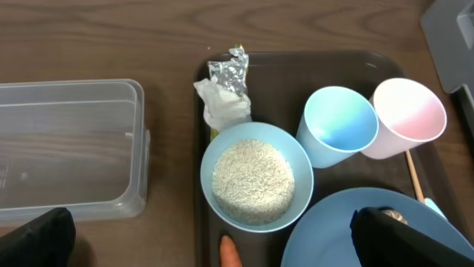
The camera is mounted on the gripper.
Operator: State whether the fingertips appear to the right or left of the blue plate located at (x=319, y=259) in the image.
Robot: Left.
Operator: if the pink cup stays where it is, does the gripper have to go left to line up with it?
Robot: No.
